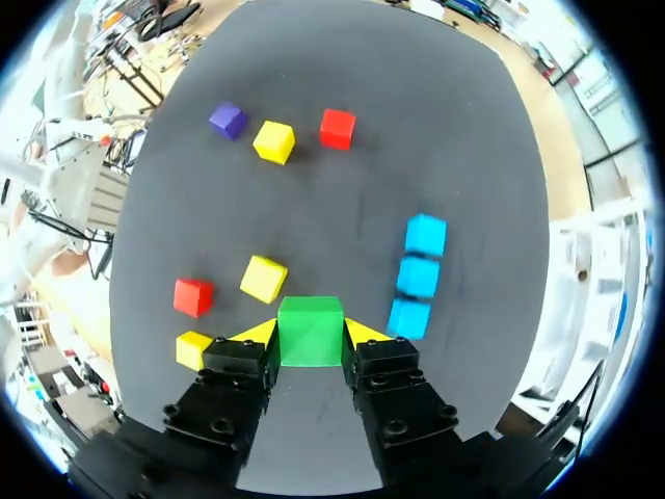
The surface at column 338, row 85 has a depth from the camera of 0.231 m.
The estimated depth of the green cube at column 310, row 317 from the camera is 0.094 m.
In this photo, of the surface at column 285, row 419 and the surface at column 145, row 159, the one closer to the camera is the surface at column 285, row 419.
